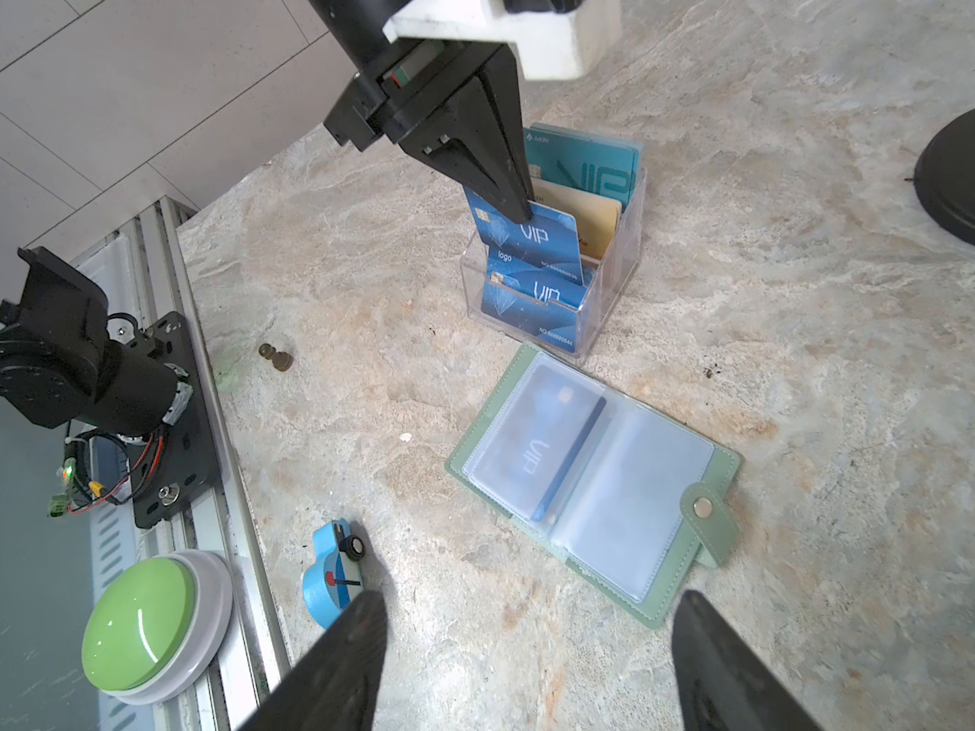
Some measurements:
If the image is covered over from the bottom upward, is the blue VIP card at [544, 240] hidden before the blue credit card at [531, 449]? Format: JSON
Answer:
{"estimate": "no"}
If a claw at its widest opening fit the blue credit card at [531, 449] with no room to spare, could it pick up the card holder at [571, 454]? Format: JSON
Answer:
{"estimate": "no"}
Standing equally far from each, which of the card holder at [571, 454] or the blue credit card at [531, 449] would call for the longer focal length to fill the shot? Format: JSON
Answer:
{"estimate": "the blue credit card"}
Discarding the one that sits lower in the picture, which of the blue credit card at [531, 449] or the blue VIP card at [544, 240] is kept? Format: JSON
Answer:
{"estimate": "the blue VIP card"}
